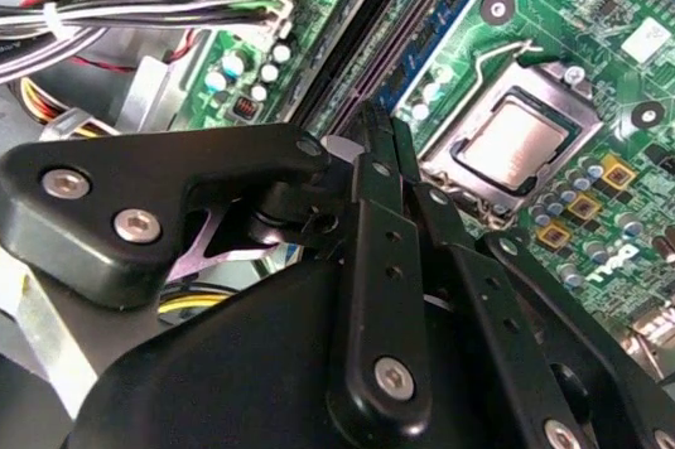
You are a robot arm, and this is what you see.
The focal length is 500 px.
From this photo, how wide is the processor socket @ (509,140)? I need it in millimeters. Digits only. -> 58
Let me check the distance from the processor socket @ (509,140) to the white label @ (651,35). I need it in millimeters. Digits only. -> 60
